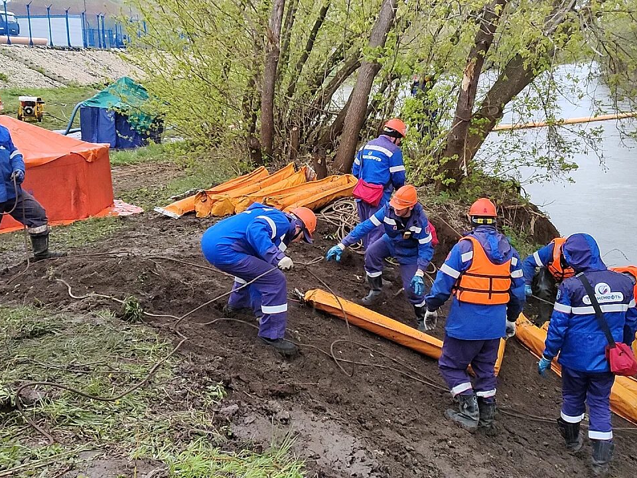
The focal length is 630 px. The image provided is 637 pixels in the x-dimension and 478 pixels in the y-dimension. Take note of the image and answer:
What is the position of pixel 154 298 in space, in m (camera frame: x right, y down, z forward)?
(-1.38, 0.50, 5.30)

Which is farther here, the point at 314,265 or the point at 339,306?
the point at 314,265

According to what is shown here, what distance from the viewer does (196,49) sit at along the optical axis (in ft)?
32.5

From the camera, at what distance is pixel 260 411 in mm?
3914

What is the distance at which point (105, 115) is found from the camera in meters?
14.3

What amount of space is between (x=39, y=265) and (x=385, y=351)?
10.8 ft

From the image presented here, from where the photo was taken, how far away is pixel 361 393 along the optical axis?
15.6 feet

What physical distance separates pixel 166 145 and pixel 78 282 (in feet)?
24.0

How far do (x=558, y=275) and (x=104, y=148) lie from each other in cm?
600

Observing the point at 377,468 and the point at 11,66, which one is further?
the point at 11,66

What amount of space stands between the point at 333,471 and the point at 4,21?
3630 centimetres

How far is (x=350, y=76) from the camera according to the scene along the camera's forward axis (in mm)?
10662

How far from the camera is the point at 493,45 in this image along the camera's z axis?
8.20 metres

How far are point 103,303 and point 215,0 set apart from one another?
6.19 m

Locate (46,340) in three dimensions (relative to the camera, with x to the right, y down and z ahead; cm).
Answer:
(-185, 69, 430)

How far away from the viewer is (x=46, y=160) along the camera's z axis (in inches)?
304

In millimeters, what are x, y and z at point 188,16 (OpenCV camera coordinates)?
(-2010, -3432, 9712)

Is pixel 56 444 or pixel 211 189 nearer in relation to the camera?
pixel 56 444

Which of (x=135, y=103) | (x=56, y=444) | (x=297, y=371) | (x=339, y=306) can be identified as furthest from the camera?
(x=135, y=103)

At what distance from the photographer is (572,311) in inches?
187

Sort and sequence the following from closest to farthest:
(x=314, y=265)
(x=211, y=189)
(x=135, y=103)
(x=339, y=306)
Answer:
(x=339, y=306) → (x=314, y=265) → (x=211, y=189) → (x=135, y=103)

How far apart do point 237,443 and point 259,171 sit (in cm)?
608

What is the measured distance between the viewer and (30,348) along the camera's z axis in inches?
163
